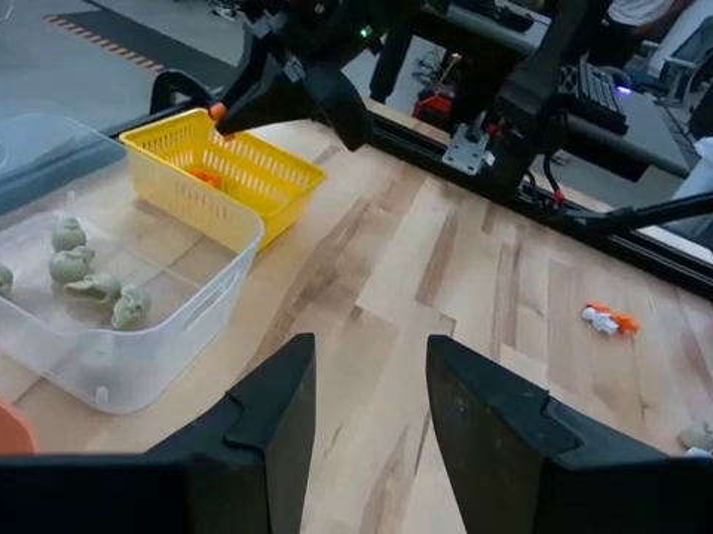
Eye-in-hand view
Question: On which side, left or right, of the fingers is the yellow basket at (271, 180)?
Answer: Left.

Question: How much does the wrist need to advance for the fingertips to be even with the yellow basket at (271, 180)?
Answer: Estimated 37.9 cm.

